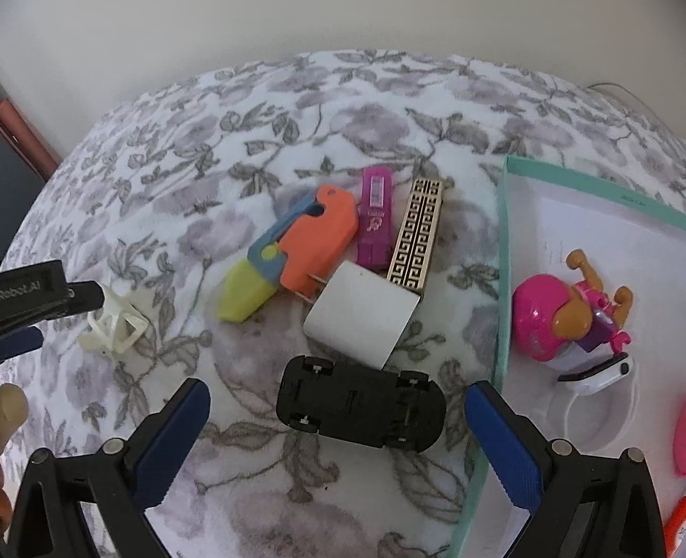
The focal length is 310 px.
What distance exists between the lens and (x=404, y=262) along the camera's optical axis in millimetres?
164

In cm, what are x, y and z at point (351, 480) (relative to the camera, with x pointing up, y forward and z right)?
(-10.0, 13.0, 0.5)

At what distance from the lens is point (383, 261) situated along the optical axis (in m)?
0.17

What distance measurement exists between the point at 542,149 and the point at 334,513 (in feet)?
0.95

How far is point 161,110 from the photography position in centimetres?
38.4

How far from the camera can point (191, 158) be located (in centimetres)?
28.1

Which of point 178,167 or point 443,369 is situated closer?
point 443,369

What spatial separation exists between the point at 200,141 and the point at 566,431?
40.0 cm

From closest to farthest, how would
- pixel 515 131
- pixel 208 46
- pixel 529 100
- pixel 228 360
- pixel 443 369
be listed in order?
1. pixel 443 369
2. pixel 228 360
3. pixel 515 131
4. pixel 529 100
5. pixel 208 46

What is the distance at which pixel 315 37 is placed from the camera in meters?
0.36

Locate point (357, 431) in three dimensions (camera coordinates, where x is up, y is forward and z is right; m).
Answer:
(-0.066, 0.123, 0.007)

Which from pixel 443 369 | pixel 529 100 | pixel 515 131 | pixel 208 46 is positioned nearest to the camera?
pixel 443 369

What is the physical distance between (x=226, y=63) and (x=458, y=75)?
0.40 m

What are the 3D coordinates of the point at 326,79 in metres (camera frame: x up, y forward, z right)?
(0.235, 0.308, -0.017)

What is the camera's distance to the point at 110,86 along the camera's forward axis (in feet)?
1.63

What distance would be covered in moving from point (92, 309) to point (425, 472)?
8.40 inches

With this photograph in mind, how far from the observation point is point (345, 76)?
0.992ft

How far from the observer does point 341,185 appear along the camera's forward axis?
0.709 ft

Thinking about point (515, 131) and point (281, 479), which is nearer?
point (281, 479)

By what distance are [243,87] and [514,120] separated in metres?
0.33

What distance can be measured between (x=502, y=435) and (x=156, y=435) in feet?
0.34

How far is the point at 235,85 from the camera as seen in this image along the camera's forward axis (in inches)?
13.87
